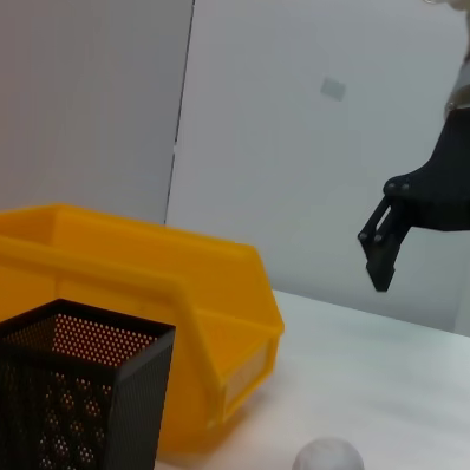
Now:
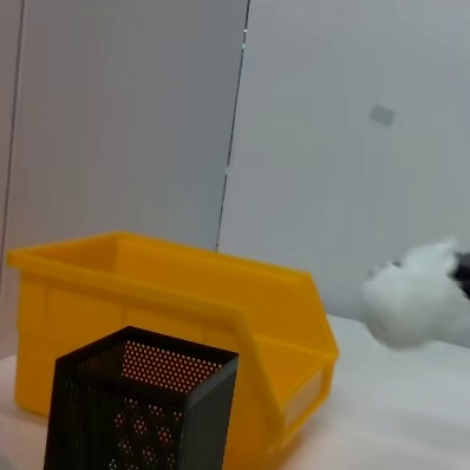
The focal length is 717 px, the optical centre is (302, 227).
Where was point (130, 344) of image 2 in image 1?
[61, 317]
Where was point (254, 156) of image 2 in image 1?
[202, 129]
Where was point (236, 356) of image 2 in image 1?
[173, 328]
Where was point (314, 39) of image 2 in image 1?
[264, 10]
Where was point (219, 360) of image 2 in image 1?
[154, 333]
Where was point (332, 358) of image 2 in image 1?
[277, 331]
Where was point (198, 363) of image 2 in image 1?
[133, 336]
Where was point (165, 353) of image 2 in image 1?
[99, 326]
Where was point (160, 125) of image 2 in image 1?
[102, 95]
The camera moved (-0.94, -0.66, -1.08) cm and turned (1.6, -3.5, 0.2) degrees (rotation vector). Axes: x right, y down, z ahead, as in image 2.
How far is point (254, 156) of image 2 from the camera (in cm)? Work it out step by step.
Same point in image 1: (202, 129)
Lens distortion: small
Without the rotation = (202, 129) rotated by (-1.6, 3.5, -0.2) degrees = (246, 150)
Disparity in x = 246 - 254 = -8 px, too small to triangulate
Depth by eye ~ 95.9 cm
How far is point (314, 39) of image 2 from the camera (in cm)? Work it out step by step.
Same point in image 1: (264, 10)
Lens distortion: small
Without the rotation = (264, 10) rotated by (-1.6, 3.5, -0.2) degrees = (307, 32)
Disparity in x = 307 - 314 = -7 px, too small to triangulate
Depth by eye ~ 91.7 cm
